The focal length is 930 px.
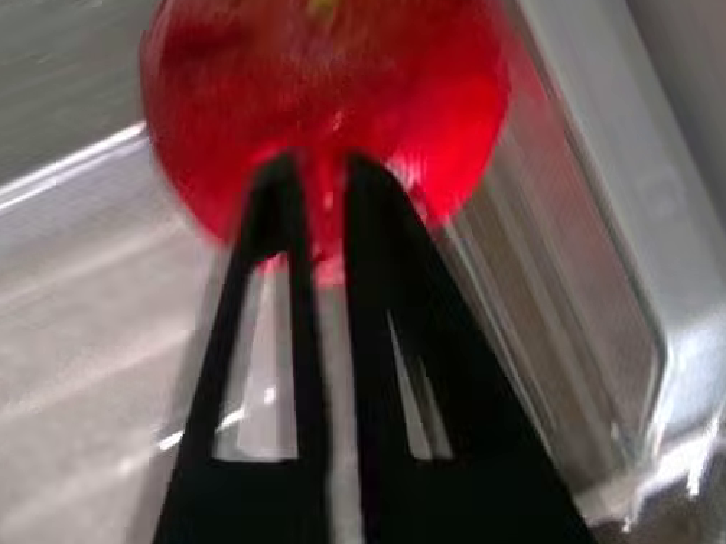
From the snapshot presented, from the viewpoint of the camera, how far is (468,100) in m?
0.147

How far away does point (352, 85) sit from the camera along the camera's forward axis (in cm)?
13.9

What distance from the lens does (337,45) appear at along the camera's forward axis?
13.9 cm

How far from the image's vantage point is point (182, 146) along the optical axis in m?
0.146

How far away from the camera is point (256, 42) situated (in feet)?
0.454

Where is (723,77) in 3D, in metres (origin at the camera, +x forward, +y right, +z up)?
(0.215, 0.078, 0.043)

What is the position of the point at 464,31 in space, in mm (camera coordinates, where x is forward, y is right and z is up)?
(147, 15, 38)

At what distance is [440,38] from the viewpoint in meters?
0.145

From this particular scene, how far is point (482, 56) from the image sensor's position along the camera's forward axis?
14.9cm

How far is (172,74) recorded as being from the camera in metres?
0.143

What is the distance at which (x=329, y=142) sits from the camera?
139 millimetres

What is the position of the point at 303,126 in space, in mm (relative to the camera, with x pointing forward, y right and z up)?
(139, -9, 22)
